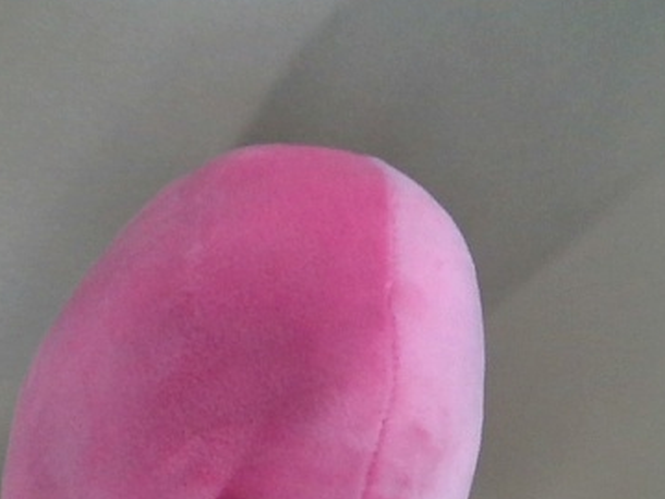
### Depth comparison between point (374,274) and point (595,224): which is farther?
Point (595,224).

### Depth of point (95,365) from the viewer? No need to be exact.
17 cm.

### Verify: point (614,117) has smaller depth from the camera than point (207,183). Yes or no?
No.

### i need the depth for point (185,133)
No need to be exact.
33 cm.

